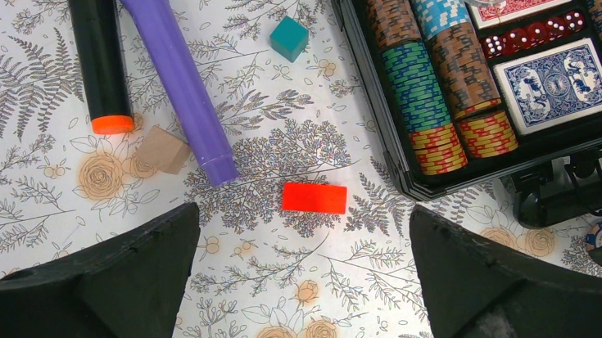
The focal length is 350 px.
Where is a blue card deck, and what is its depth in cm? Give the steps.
Location: (554, 83)
Edge pixels: (544, 52), (566, 121)
Span in pixels = sqrt((566 - 544)^2 + (121 - 52)^2) = 72 px
True span ≈ 6.4 cm
Depth = focal length * true span / span in pixels = 350 * 6.4 / 72 = 31.1 cm
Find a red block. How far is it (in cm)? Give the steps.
Location: (320, 199)
Edge pixels: (282, 195), (345, 200)
Span in pixels = sqrt((345 - 282)^2 + (200 - 195)^2) = 63 px
True span ≈ 5.4 cm
Depth = focal length * true span / span in pixels = 350 * 5.4 / 63 = 30.0 cm
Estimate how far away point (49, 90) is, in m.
0.323
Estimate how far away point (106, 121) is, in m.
0.297
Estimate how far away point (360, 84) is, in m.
0.321
